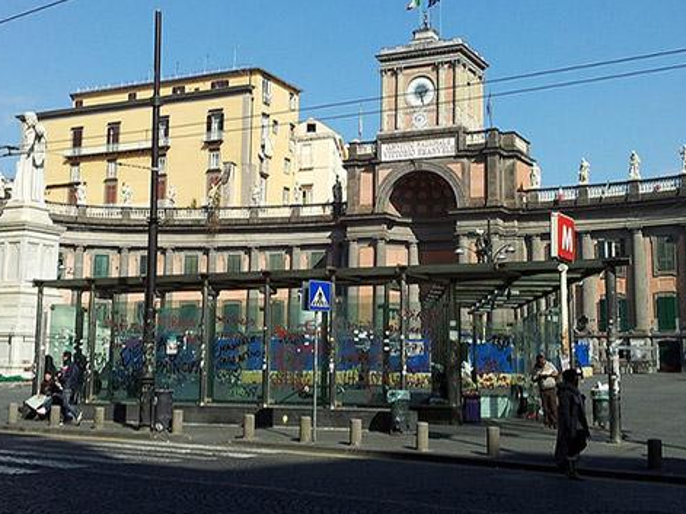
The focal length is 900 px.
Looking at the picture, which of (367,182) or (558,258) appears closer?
(558,258)

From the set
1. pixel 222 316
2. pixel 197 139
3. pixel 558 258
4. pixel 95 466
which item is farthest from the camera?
pixel 197 139

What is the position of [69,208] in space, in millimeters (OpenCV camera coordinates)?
(-20362, -3579, 67213)

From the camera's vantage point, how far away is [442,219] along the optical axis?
64313 mm

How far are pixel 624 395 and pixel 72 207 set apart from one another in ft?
151

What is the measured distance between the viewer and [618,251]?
196ft

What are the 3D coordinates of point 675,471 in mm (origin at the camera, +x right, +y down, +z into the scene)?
(5344, 3445, 14527)

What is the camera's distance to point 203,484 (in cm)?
1196

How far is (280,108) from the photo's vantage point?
7985cm

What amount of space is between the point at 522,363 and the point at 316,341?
6.35 meters

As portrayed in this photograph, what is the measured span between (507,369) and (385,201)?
39485 mm

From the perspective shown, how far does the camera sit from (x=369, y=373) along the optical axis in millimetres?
21899

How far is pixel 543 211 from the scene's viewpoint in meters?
62.0

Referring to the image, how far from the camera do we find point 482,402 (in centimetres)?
2269

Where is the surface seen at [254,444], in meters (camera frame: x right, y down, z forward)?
(-1.80, 3.81, 18.34)

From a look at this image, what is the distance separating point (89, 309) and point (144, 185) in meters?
55.5

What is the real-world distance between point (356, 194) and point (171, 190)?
16332 millimetres

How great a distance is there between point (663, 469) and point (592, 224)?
47.4 metres

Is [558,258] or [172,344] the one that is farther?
[172,344]

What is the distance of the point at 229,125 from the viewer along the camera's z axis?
2934 inches

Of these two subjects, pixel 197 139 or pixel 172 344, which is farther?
pixel 197 139

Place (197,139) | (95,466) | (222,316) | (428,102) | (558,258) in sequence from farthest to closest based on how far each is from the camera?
(197,139), (428,102), (222,316), (558,258), (95,466)

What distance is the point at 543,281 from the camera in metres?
22.4
